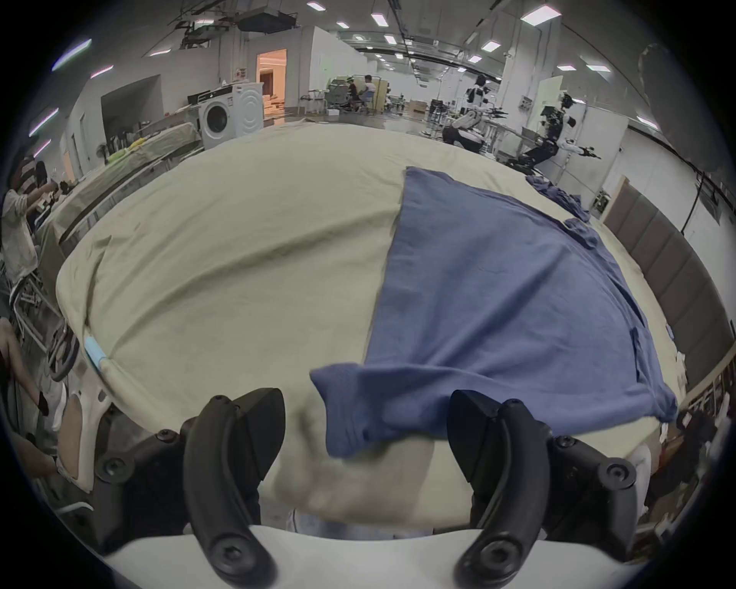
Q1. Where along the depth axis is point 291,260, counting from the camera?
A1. Roughly 0.177 m.

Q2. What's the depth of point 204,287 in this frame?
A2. Roughly 0.145 m.

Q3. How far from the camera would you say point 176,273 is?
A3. Roughly 0.149 m.

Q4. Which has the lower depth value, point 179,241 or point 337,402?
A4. Point 337,402.

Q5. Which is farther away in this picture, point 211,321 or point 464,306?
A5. Point 464,306.

